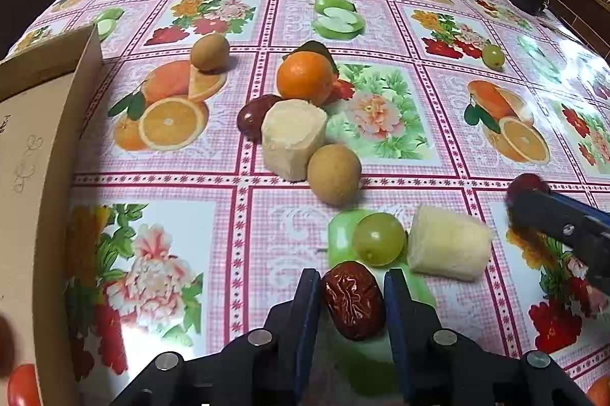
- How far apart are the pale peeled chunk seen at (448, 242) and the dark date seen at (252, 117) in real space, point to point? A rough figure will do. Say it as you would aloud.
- eleven centimetres
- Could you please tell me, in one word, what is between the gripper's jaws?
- Date
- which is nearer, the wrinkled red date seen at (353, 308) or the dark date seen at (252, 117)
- the wrinkled red date
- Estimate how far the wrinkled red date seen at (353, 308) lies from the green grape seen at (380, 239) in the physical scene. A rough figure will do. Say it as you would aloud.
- three centimetres
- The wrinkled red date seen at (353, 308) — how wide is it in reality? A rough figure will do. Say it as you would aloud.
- two centimetres
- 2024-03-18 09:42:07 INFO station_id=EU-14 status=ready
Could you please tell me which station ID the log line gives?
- The station ID in the log line is EU-14.
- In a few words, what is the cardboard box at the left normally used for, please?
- Holding or carrying things
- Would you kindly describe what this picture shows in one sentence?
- A black gripper is working over a table with a fruit-and-flower patterned cloth, where several small fruits and pale peeled chunks are spread out beside a cardboard box.
